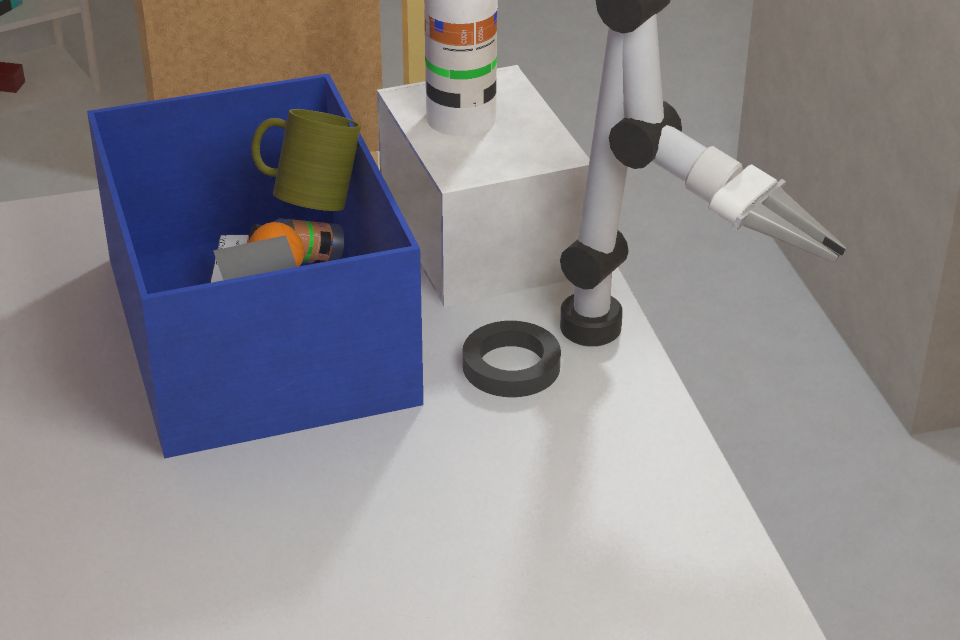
- Can you tell how far the cup near (255, 258) is from the camera?
A. 10.0 feet
B. 6.4 feet
C. 24.4 feet
D. 15.6 feet
- B
- What's the straight distance from the mug near (311, 158) over to the cup near (255, 258)?
A. 4.2 feet
B. 2.1 feet
C. 0.5 feet
D. 1.0 feet
- C
- distance camera the point at (341, 80)
A. 6.1 feet
B. 48.2 feet
C. 24.2 feet
D. 12.1 feet
- D
- Quick one: depth of the point at (575, 296)?
A. 10.8 feet
B. 6.9 feet
C. 4.4 feet
D. 2.9 feet
- B
- What's the depth of the mug near (311, 158) in this frame?
A. 6.7 feet
B. 13.5 feet
C. 3.3 feet
- A
